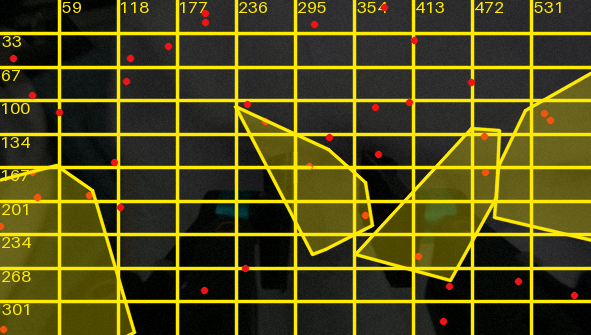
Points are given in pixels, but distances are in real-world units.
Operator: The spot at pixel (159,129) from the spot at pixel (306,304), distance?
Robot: It's about 0.108 m.
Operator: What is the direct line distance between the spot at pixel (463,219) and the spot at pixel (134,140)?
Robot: Looks like 0.144 m.
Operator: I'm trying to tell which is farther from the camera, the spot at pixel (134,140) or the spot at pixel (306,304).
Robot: That would be the spot at pixel (134,140).
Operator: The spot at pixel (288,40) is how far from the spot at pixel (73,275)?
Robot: Roughly 0.236 m in a straight line.
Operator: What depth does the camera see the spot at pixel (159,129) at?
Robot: 0.152 m from the camera.
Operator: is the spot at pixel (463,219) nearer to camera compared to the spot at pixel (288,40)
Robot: Yes.
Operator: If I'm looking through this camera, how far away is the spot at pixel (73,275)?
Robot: Roughly 0.231 m.
